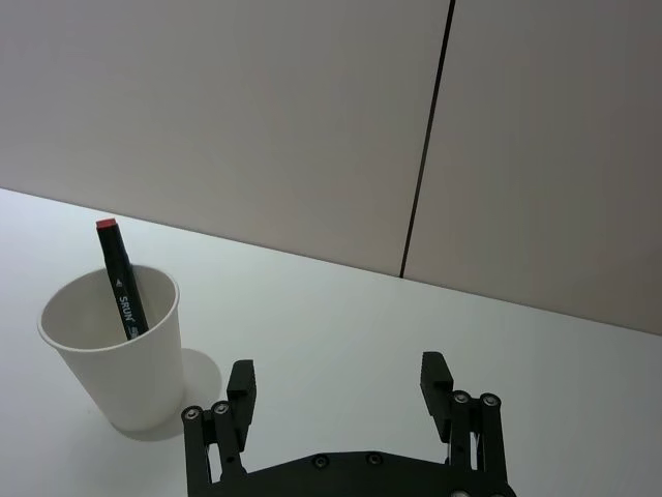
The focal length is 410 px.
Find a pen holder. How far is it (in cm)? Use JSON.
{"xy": [131, 378], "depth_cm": 27.6}
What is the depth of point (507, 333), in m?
0.44
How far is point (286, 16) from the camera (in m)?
0.37
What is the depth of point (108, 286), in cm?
31.8
